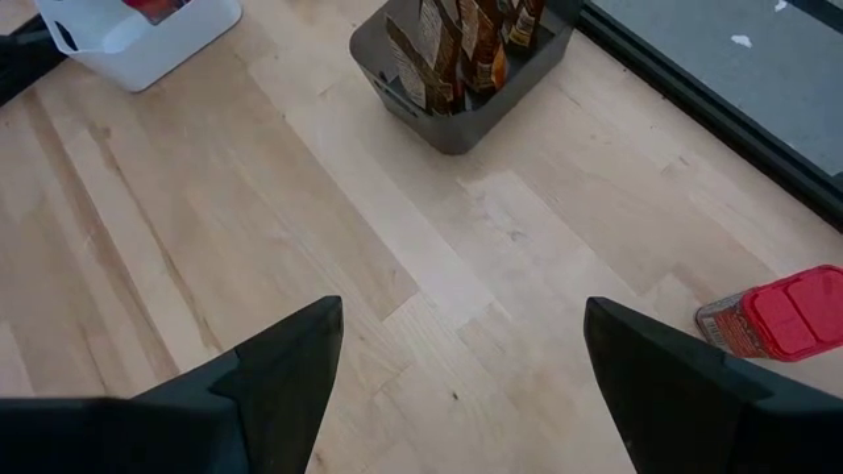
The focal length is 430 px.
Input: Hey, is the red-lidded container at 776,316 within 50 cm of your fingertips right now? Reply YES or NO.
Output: YES
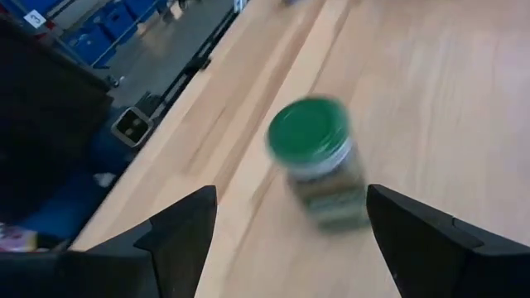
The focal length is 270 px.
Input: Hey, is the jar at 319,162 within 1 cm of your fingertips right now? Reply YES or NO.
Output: NO
